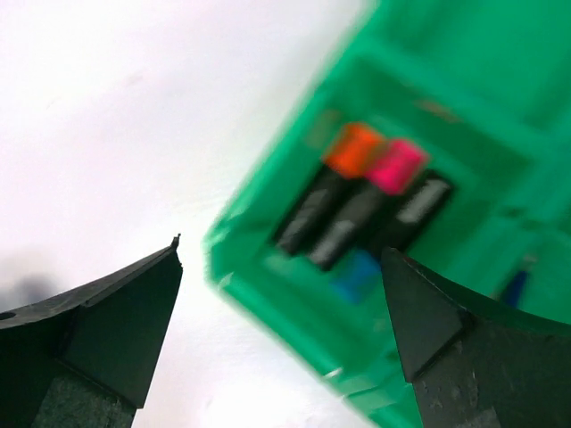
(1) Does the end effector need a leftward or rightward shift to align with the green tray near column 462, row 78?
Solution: Right.
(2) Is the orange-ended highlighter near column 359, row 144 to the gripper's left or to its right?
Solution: Right.
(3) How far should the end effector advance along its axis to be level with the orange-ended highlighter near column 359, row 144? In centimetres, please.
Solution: Approx. 10.4 centimetres.
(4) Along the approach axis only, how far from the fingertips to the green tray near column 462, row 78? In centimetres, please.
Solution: Approx. 14.9 centimetres.
